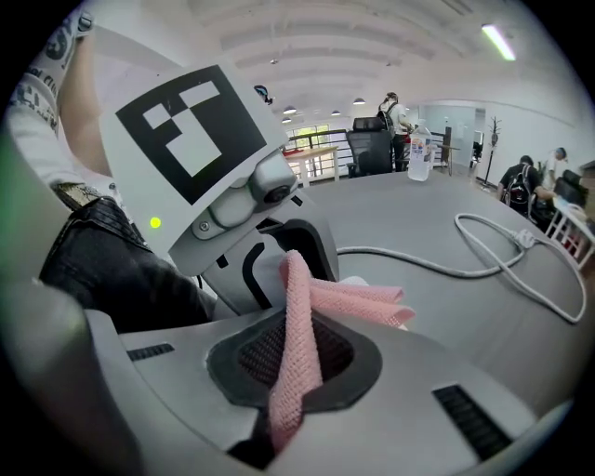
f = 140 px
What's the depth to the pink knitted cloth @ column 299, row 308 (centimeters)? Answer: 6.8 cm
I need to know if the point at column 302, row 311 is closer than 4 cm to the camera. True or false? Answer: False
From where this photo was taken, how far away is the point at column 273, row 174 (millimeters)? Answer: 92 mm
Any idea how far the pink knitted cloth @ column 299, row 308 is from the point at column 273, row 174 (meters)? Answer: 0.087 m
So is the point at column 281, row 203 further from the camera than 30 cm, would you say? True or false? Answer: False
